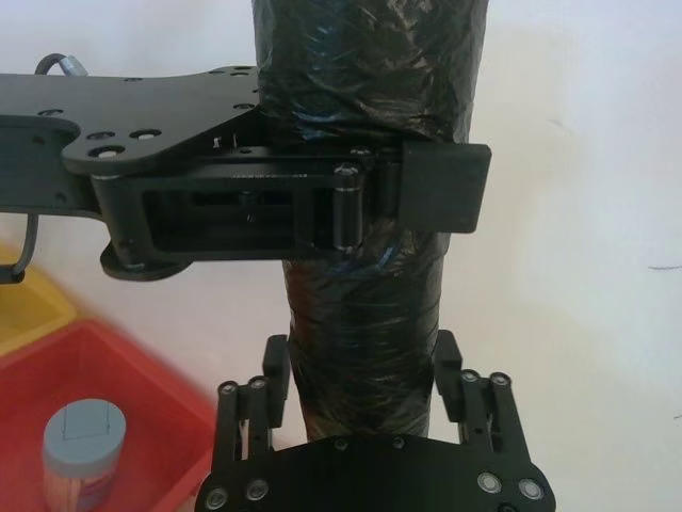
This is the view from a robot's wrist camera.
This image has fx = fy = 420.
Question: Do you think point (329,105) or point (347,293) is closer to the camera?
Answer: point (329,105)

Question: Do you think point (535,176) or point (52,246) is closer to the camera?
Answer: point (535,176)

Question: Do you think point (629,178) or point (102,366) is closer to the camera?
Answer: point (629,178)

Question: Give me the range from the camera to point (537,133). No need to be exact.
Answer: 21 centimetres

